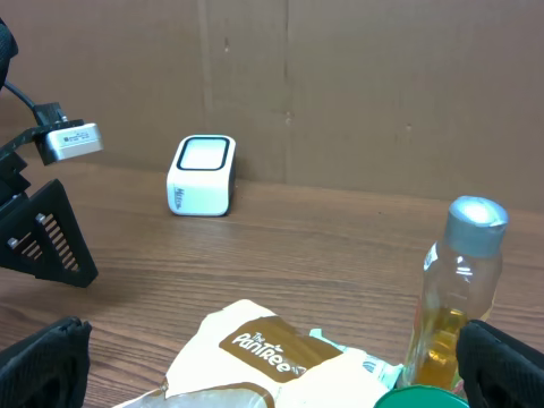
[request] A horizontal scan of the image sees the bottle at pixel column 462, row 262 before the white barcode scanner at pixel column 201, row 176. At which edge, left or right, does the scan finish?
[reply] left
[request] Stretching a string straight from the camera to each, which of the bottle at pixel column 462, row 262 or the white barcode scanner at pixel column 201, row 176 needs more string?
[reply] the white barcode scanner
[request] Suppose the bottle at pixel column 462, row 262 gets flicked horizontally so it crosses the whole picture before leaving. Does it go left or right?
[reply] left
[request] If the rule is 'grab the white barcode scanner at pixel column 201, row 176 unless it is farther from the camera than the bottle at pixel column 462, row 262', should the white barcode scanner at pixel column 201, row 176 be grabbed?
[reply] no
